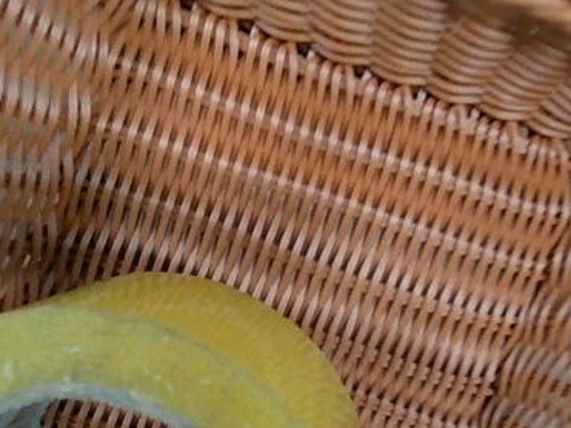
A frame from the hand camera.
Give the depth of point (x=350, y=213) relative to the camera. Reply in plain English.
=> Close to 20.9 cm.
What is the depth value of point (x=103, y=337)? Reply in plain English.
=> Around 10.8 cm.
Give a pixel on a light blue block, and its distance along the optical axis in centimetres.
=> The camera can't see the light blue block from here.
Give the pixel coordinates of the tape.
=> (x=196, y=356)
